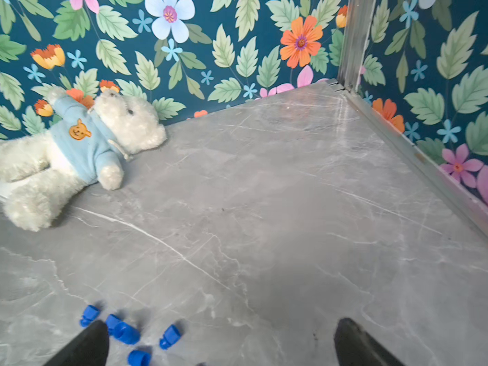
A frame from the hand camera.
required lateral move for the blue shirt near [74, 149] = left
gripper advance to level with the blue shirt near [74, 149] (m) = 0.328
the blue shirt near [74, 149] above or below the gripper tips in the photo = above
